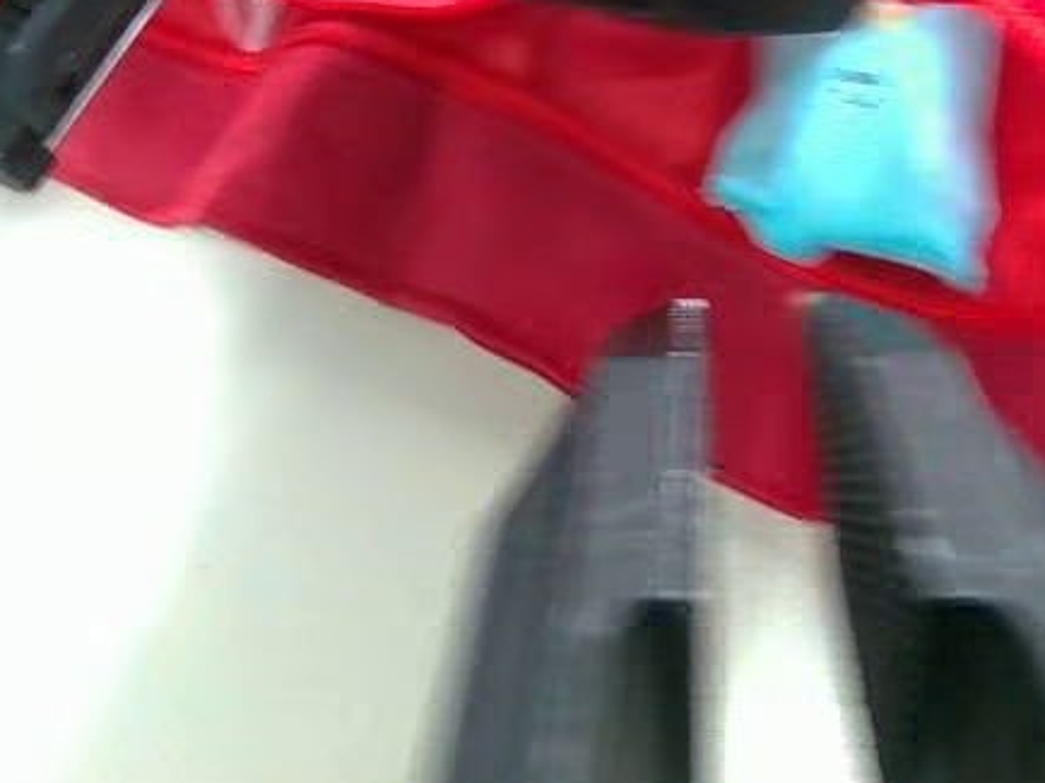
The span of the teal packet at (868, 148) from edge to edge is 36 millimeters.
